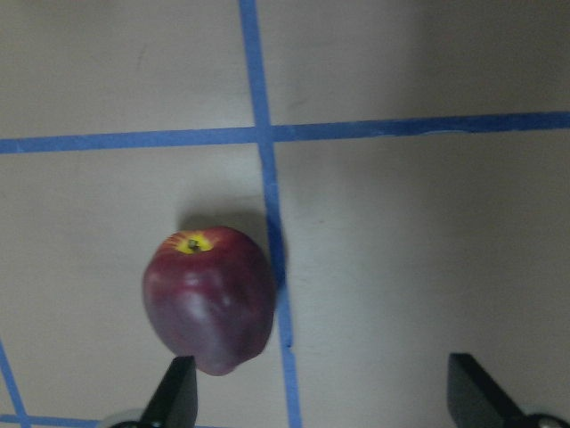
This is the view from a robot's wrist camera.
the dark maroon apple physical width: 7 centimeters
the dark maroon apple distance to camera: 22 centimeters
